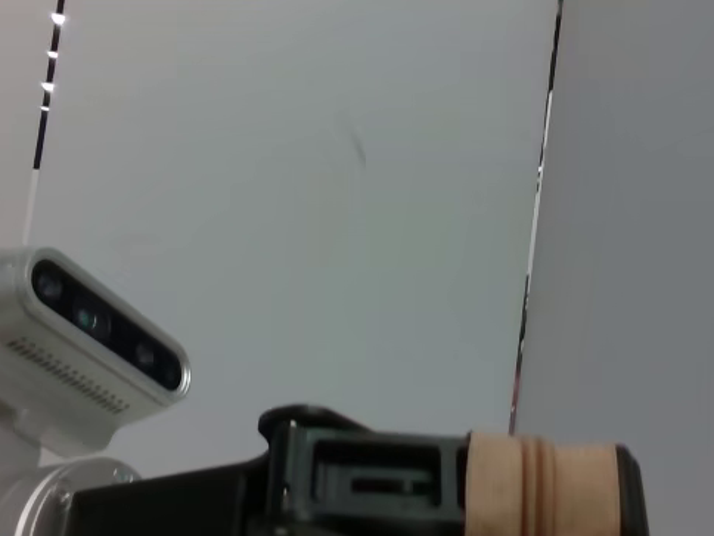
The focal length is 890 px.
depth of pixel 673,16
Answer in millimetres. I'd say 748 millimetres.
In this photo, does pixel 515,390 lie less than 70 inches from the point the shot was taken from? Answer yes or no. yes
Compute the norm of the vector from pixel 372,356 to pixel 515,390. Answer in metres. Roughly 0.167 metres.
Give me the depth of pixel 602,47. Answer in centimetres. 81.0 centimetres, roughly.
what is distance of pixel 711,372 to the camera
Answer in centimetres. It's about 67.8 centimetres away.
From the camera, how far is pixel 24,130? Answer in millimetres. It's about 650 millimetres away.
